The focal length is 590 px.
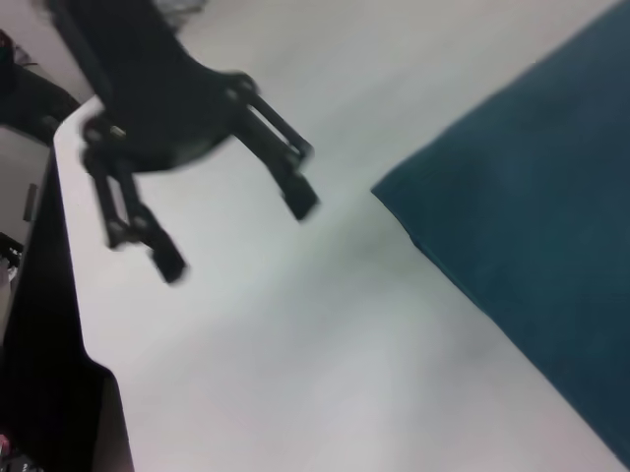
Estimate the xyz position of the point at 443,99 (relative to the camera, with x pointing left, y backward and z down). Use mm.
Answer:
(-88, -430, -100)

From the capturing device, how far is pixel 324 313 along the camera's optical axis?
0.372 m

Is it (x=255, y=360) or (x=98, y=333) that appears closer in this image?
(x=255, y=360)

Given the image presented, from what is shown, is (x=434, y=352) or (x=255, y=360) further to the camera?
(x=255, y=360)

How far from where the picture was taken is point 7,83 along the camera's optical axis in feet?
4.505

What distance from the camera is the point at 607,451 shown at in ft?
0.833

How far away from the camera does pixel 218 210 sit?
19.16 inches

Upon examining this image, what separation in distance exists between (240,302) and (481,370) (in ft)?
0.584

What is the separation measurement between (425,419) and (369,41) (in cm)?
34.0

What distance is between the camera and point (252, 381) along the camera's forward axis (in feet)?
1.211

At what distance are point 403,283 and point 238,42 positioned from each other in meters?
0.397

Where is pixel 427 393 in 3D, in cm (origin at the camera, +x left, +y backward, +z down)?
(-5.5, -30.8, 8.0)

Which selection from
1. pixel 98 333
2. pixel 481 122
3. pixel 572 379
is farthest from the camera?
pixel 98 333

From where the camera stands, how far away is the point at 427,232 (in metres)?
0.367

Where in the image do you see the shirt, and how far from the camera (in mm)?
(532, 197), 345 mm

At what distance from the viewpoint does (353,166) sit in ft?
1.429

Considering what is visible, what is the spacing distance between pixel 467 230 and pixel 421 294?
0.047m

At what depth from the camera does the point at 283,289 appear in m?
0.400
